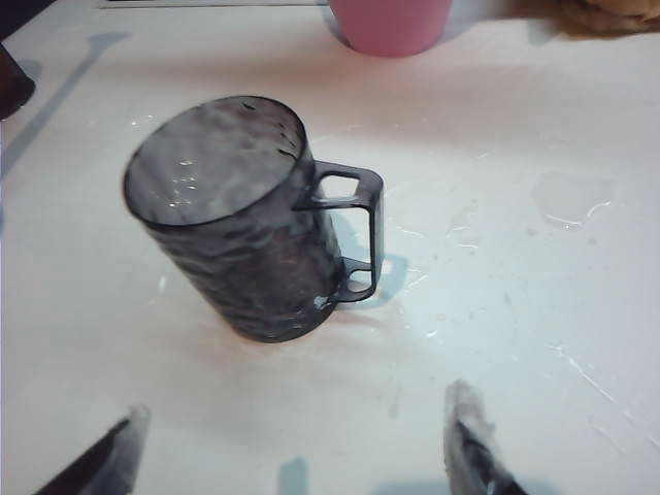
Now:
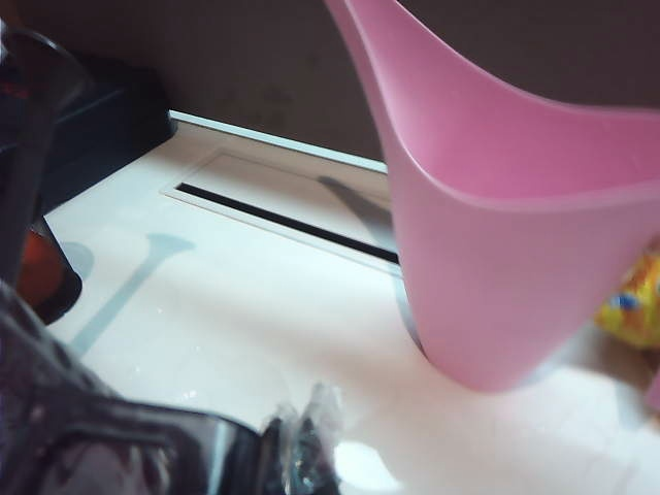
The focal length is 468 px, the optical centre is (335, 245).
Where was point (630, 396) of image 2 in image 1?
[541, 25]
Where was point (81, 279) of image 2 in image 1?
[34, 81]
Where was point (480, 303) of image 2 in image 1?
out of view
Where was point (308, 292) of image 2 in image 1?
[240, 35]
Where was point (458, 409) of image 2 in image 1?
[381, 73]
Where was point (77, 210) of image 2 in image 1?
[22, 41]
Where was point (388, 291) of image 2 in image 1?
[315, 16]
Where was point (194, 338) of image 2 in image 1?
[140, 90]
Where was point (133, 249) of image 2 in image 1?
[76, 50]
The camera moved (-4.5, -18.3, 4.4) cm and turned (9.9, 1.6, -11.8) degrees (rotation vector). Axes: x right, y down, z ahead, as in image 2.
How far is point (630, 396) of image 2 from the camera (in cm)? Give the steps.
Match in image 1: (541, 25)
Lens distortion: small
Without the rotation = (541, 25) rotated by (-9.9, -1.6, 11.8) degrees = (545, 160)
Shift in y = 160 - 396 = -236 px
Pixels from centre = 160 - 245 = -85 px
Depth = (focal length * move down - pixels from centre * move ahead) / shift = (468 * (-18.3) - (-85) * 4.4) / (-236) = (-8564.4 - (-374)) / (-236) = -8190.4 / (-236) = 34.7 cm
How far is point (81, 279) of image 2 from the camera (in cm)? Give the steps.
Match in image 1: (34, 81)
Lens distortion: small
Without the rotation = (34, 81) rotated by (-9.9, -1.6, 11.8) degrees = (63, 109)
Shift in y = 109 - 279 = -170 px
Pixels from centre = 109 - 245 = -136 px
Depth = (focal length * move down - pixels from centre * move ahead) / shift = (468 * (-18.3) - (-136) * 4.4) / (-170) = (-8564.4 - (-598.4)) / (-170) = -7966 / (-170) = 46.9 cm
